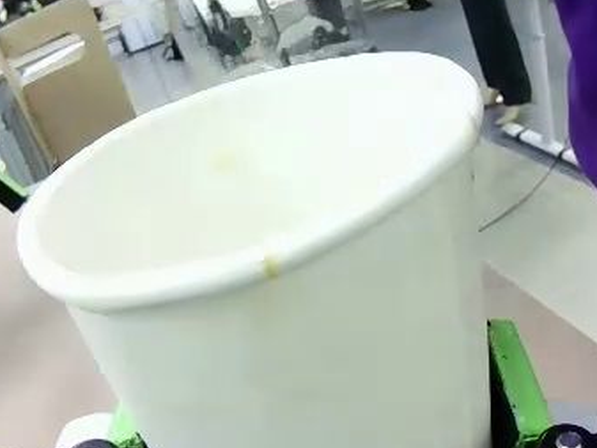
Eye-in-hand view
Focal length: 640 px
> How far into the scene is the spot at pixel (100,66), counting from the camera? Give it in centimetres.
approximately 52.5 centimetres
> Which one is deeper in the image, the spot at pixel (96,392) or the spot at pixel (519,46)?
the spot at pixel (519,46)
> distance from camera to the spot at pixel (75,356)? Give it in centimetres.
approximately 45.4 centimetres
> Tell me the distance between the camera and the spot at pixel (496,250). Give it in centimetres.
approximately 188.3 centimetres
